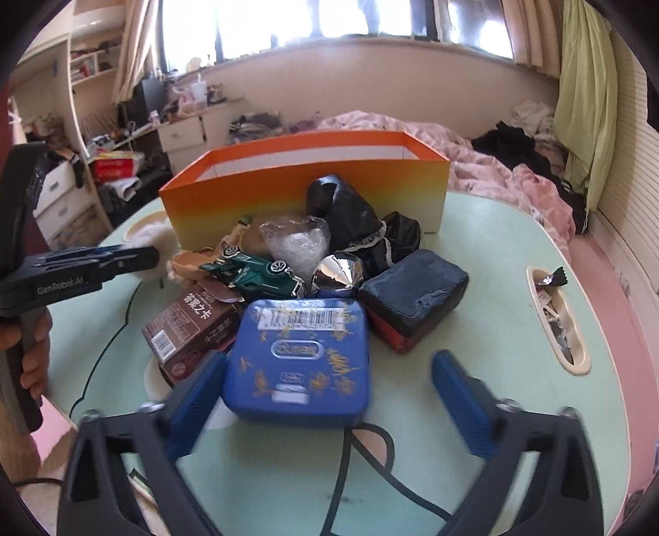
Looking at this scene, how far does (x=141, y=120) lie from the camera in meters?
1.196

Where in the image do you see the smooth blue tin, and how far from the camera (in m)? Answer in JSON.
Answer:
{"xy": [301, 358], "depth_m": 0.104}

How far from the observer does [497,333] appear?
0.419 feet

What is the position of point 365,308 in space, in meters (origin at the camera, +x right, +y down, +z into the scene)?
(0.018, 0.014, 0.125)

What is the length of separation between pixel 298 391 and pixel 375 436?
4.1 centimetres

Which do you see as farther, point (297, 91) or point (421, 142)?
point (297, 91)

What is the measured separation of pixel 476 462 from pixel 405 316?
0.265ft

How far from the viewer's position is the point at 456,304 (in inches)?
5.35

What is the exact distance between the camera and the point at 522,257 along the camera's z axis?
0.584 feet

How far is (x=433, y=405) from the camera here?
104 millimetres

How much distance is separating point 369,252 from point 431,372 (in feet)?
0.249

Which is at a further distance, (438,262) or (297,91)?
(297,91)

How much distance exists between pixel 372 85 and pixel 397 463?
57.51 inches

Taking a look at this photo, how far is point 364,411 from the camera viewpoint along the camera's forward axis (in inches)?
3.47

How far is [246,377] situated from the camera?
99mm

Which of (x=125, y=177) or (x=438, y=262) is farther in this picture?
(x=125, y=177)

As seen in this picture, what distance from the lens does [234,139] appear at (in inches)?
48.09

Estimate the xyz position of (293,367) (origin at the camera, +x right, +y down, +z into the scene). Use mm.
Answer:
(-15, 37, 101)
